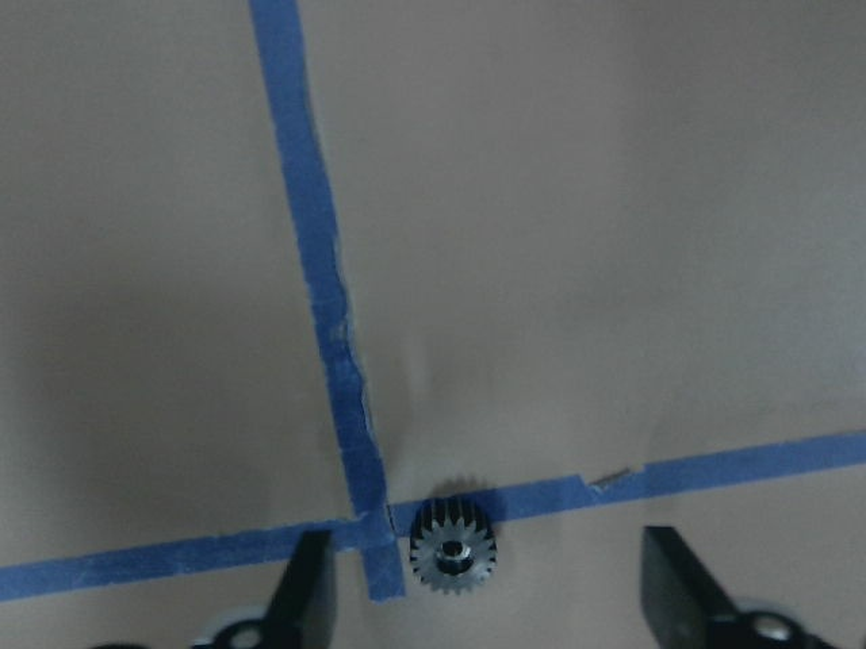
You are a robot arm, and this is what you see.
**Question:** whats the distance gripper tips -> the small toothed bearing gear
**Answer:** 0.3in

